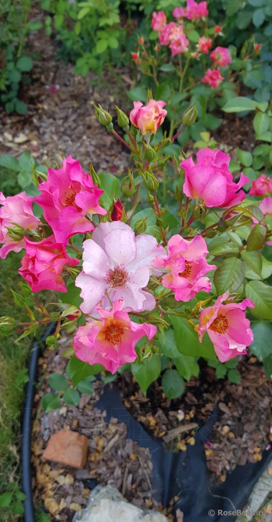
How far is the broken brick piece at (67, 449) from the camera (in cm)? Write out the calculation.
Endpoints: (48, 442), (87, 453)
True span ≈ 6.4 cm
Span in pixels = √((87 − 48)² + (453 − 442)²) = 41 px
Focal length ≈ 380 px
Distance = focal length × true span ÷ span in pixels = 380 × 6.4 ÷ 41 = 59.3 cm
